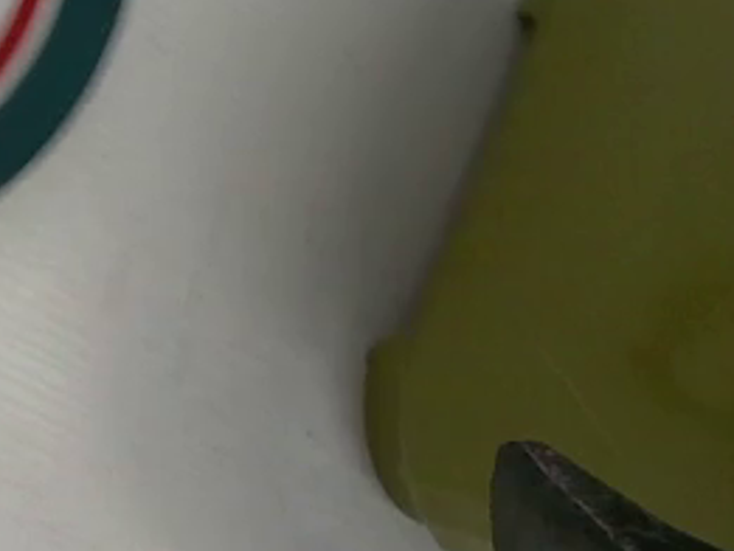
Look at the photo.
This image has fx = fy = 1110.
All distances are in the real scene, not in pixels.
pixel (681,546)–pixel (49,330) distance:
9.0 inches
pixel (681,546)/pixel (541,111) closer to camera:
pixel (681,546)
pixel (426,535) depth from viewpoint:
15.4 inches
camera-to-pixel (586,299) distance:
11.6 inches
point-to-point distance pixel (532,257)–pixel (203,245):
3.8 inches
